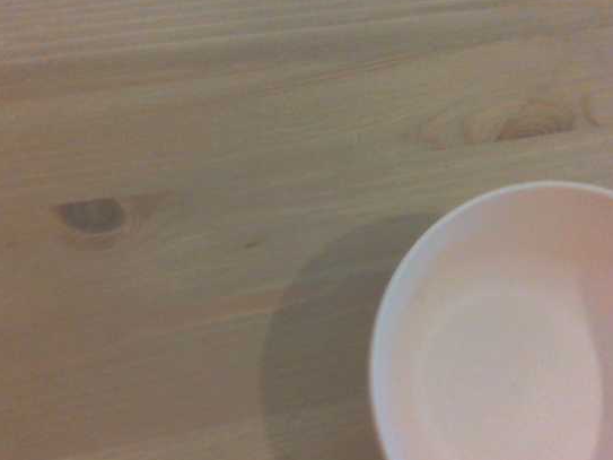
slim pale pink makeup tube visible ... no
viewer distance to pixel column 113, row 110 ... 27.6 cm
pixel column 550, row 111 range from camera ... 29.5 cm
